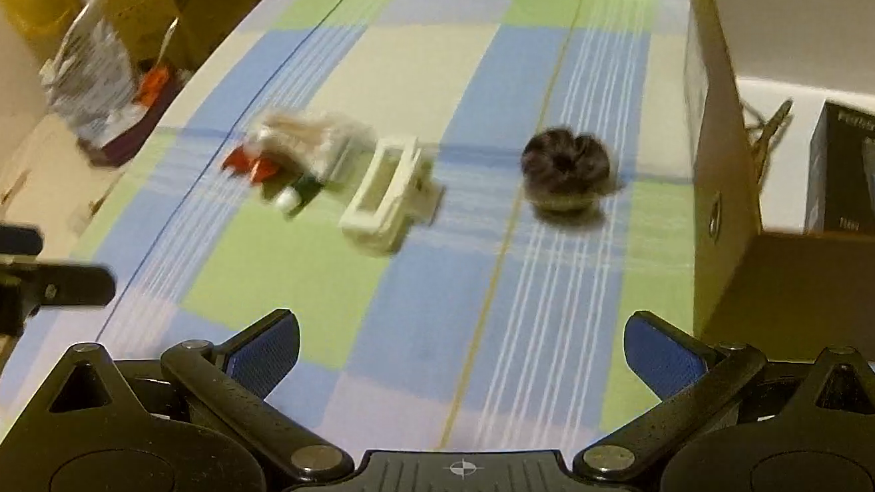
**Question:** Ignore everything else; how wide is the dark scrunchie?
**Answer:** about 5.6 centimetres

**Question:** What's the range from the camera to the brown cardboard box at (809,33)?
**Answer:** about 30.2 centimetres

